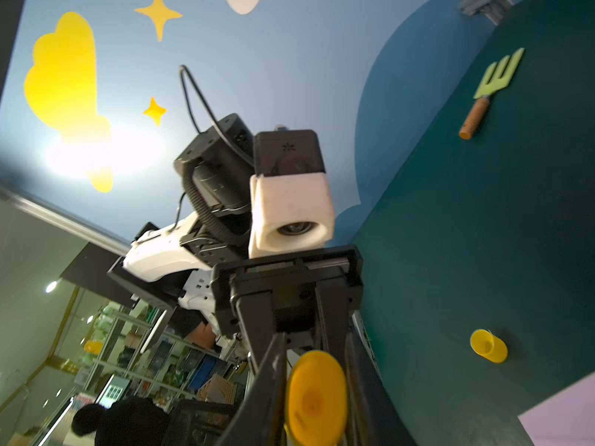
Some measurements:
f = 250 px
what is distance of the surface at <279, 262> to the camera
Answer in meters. 0.169 meters
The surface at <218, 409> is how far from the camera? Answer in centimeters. 147.8 centimeters
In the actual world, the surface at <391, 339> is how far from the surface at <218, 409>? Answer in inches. 56.6 inches
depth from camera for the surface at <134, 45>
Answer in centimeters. 56.5 centimeters
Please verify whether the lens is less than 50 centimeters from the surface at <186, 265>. Yes
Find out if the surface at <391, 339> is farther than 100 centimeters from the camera No
